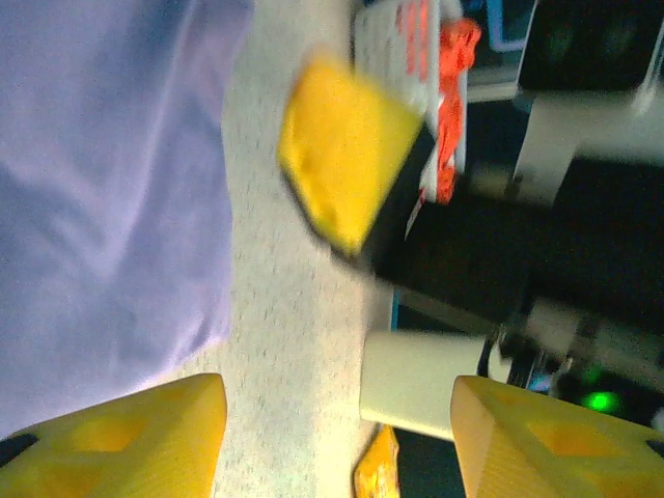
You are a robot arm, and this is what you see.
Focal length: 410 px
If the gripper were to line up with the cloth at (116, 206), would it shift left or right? I'm going with left.
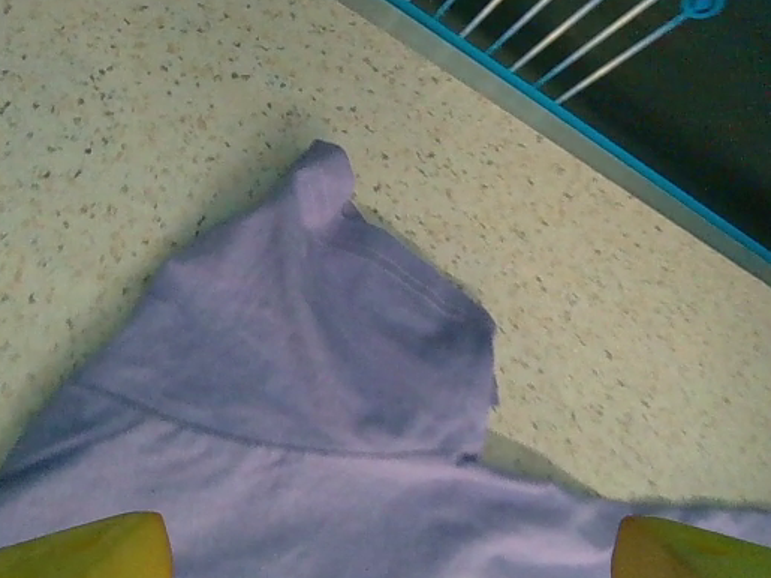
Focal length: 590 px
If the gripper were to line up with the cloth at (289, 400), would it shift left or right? I'm going with left.
